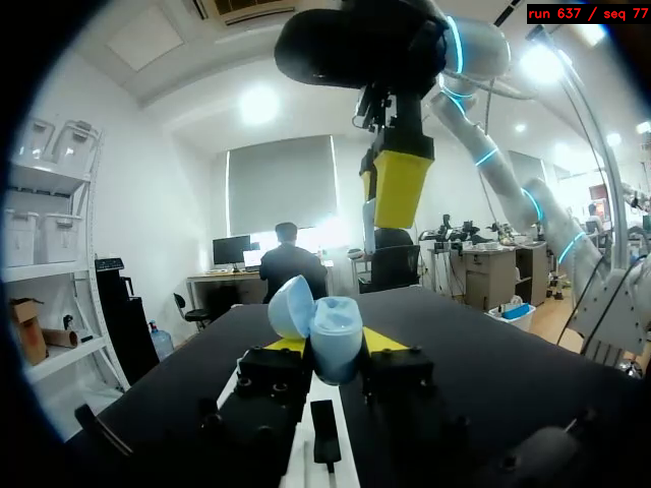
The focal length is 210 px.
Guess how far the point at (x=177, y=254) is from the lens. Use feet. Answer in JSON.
{"result_ft": 6.2}

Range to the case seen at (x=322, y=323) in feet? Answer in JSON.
{"result_ft": 0.3}

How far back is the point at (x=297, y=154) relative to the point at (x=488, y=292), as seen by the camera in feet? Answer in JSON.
{"result_ft": 4.3}

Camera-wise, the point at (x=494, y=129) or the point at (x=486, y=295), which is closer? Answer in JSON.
{"result": "point at (x=486, y=295)"}

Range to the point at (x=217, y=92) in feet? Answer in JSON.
{"result_ft": 4.6}

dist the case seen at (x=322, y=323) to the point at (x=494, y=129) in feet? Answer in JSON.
{"result_ft": 12.3}

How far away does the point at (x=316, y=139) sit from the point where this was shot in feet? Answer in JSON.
{"result_ft": 8.9}

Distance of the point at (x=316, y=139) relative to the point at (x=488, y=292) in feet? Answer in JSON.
{"result_ft": 9.0}

